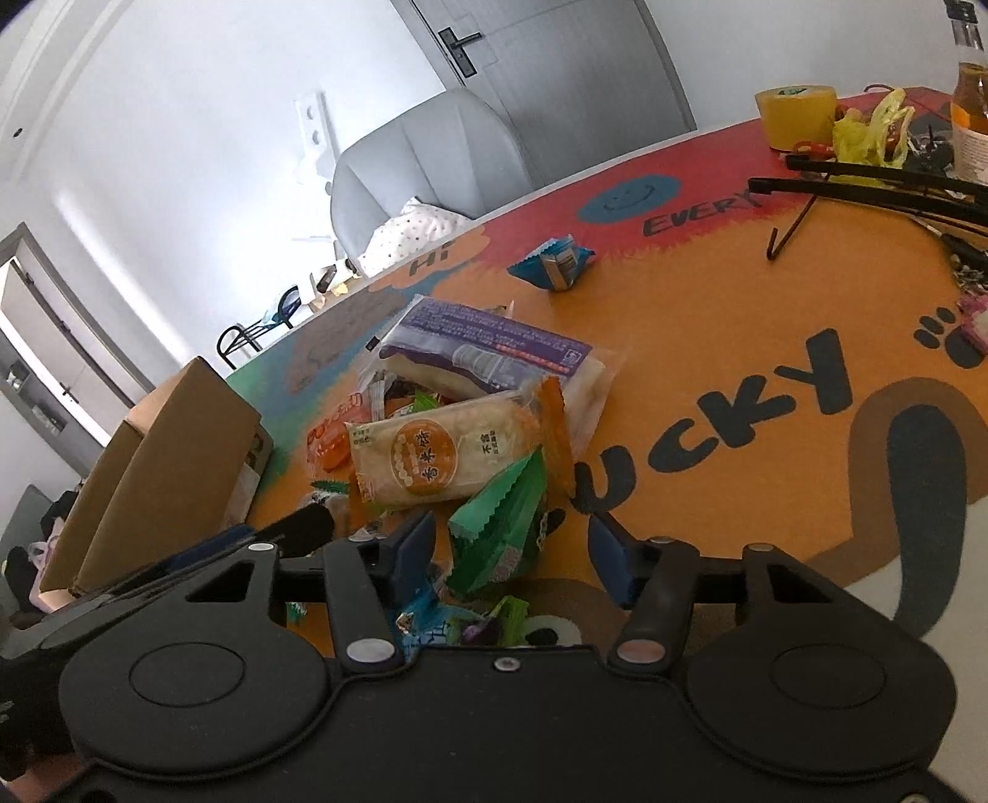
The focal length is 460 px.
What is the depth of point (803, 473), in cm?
14.3
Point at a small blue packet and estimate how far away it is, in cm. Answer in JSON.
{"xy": [557, 263], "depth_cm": 27.8}
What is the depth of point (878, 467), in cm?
12.6
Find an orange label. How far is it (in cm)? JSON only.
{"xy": [423, 449], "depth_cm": 19.0}
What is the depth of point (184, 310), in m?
2.171
